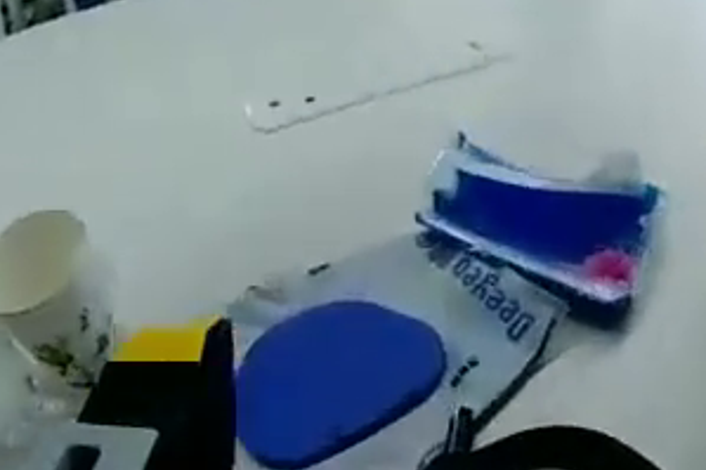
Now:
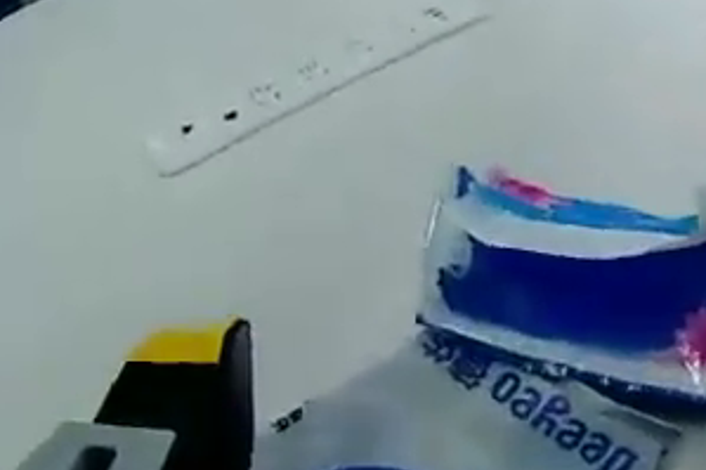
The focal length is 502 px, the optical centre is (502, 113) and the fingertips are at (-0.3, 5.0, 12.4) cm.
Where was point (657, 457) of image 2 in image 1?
[548, 323]
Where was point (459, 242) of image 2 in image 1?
[451, 174]
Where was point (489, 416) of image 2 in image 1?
[447, 282]
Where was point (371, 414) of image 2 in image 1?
[371, 271]
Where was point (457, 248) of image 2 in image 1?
[450, 178]
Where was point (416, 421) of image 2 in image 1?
[399, 278]
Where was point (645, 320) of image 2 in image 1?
[565, 240]
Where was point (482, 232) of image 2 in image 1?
[467, 167]
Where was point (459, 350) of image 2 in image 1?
[438, 243]
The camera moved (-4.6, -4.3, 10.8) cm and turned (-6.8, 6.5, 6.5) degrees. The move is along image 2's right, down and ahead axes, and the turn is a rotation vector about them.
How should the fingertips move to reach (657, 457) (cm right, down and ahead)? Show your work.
Match in image 1: (548, 323)
Lens distortion: too large to triangulate
Depth ≈ 13.3 cm
Right of the camera ≈ 5.2 cm
Down from the camera ≈ 11.5 cm
Offset = (right, down, depth) - fingertips = (5.2, 11.5, 13.3) - (-0.3, 5.0, 12.4) = (5.5, 6.5, 0.9) cm
Would closing now pinch that exact spot? no
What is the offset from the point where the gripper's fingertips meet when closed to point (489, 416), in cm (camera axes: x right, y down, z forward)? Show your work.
Match in image 1: (447, 282)
Lens distortion: too large to triangulate
Depth ≈ 15.7 cm
Right of the camera ≈ -0.5 cm
Down from the camera ≈ 10.9 cm
Offset = (right, down, depth) - fingertips = (-0.5, 10.9, 15.7) - (-0.3, 5.0, 12.4) = (-0.2, 5.9, 3.3) cm
Would closing now pinch that exact spot? no
